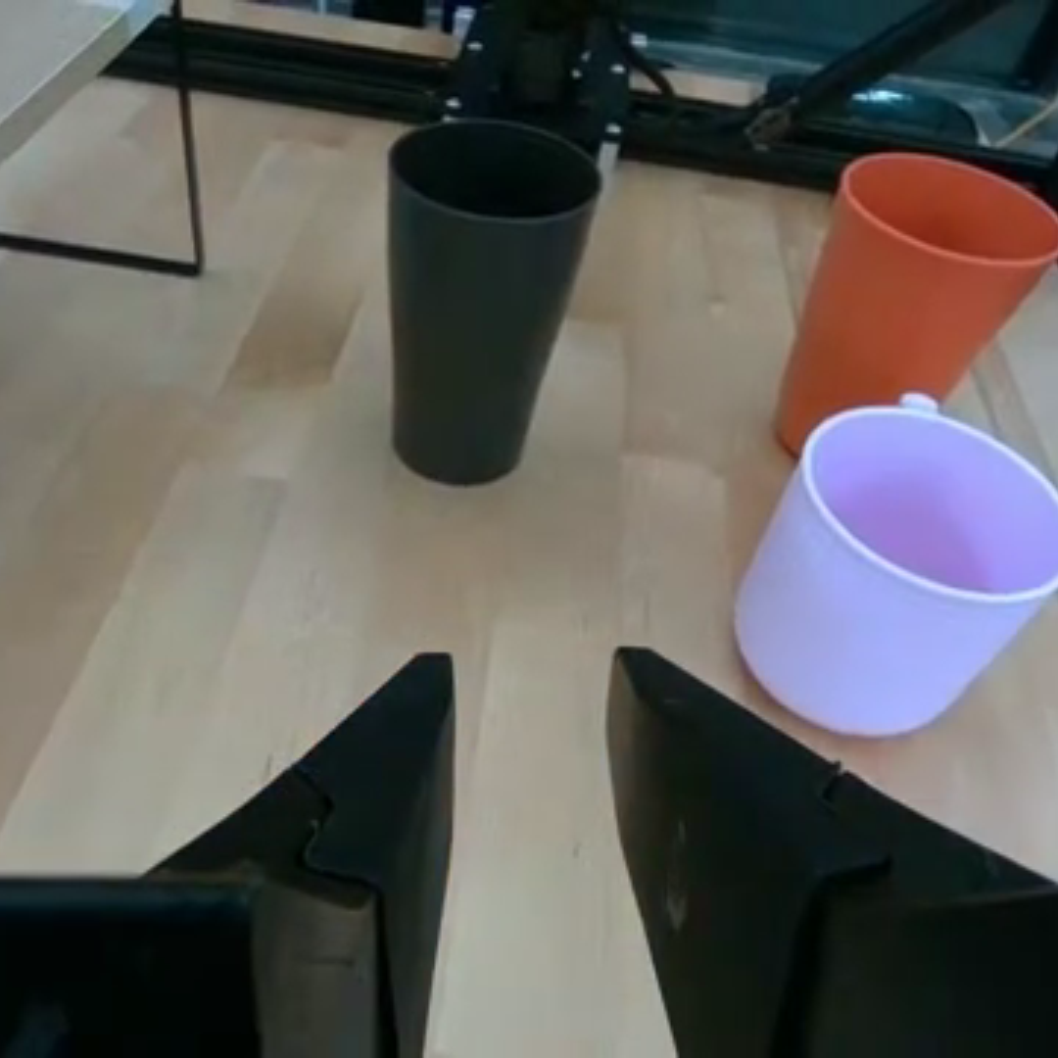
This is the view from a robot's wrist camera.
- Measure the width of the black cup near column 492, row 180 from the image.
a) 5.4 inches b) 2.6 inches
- b
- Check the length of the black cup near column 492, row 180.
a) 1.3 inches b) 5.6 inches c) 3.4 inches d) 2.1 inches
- b
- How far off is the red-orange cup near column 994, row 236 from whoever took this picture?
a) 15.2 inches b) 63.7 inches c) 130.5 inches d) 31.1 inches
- a
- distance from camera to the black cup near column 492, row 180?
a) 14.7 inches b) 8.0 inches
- a
